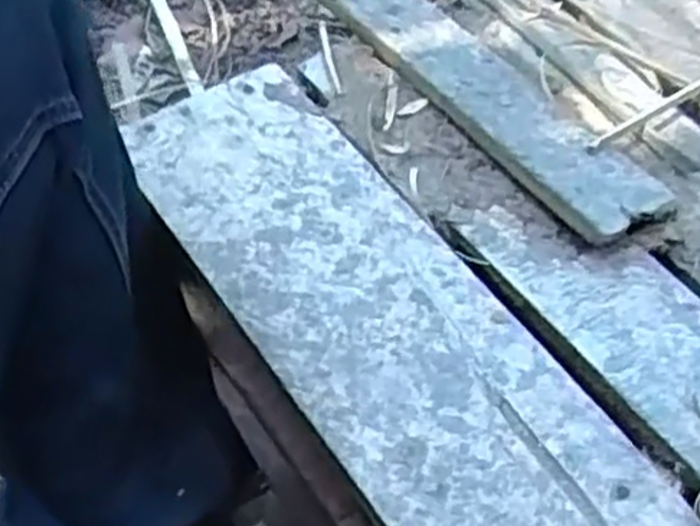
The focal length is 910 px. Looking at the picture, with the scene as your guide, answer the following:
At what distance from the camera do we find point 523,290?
1.605ft

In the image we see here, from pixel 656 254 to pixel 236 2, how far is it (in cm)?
81.9

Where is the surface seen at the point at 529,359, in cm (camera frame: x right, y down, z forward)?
(9.0, 4.9, 44.9)

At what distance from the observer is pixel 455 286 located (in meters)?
0.48

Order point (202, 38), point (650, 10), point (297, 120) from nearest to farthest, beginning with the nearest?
point (297, 120)
point (650, 10)
point (202, 38)

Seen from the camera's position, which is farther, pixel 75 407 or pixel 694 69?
pixel 694 69

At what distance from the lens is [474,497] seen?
402mm

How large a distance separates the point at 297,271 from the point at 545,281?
0.13m

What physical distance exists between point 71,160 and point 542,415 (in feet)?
0.81

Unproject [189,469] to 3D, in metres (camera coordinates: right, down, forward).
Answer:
(-0.105, 0.135, 0.587)

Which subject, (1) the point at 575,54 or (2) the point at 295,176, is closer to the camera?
(2) the point at 295,176

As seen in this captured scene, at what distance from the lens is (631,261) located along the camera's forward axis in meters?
0.49

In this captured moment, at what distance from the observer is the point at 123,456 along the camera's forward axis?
54.5 cm

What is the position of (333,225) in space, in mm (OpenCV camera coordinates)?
(-9, -20, 510)

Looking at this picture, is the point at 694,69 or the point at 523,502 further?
the point at 694,69

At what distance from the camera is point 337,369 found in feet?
1.48

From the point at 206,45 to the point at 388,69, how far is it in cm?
59.4

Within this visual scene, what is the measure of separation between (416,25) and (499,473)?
31.9cm

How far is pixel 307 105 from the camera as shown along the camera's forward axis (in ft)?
1.89

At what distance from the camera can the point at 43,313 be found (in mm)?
460

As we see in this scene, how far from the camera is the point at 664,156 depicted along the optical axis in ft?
1.77

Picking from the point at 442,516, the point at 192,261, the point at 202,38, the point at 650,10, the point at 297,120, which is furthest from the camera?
the point at 202,38

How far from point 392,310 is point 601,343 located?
4.30 inches
